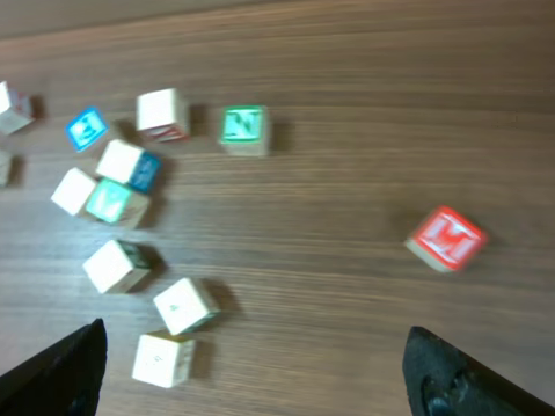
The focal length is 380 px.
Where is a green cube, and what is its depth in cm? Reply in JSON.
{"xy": [247, 126], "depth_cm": 27.9}
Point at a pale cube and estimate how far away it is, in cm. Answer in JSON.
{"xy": [187, 307], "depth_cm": 25.9}
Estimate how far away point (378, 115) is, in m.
0.290
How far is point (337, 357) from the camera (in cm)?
25.9
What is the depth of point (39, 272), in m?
0.325
